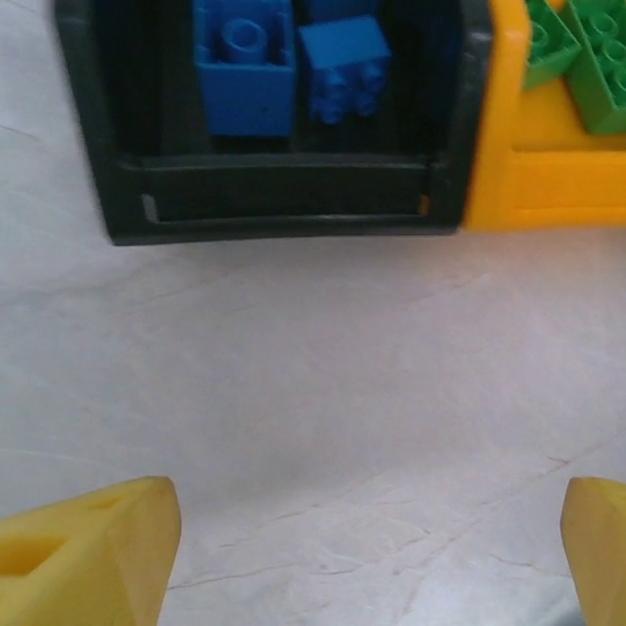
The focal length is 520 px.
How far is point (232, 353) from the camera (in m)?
0.19
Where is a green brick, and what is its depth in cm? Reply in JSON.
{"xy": [618, 87], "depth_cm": 22.6}
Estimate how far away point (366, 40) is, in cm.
19.7
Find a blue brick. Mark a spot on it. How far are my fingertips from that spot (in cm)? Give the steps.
Where the fingertips would meet: pixel (371, 507), depth ≈ 9.3 cm
Blue brick: pixel (245, 33), depth ≈ 18.1 cm
Forward = object depth - fingertip depth = 18.1 - 9.3 = 8.8 cm
Right of the fingertips ≈ -4.4 cm
Down from the fingertips ≈ -13.4 cm
Distance = √(forward² + right² + down²) = √(8.8² + (-4.4)² + (-13.4)²) = 16.6 cm
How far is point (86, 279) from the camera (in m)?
0.19
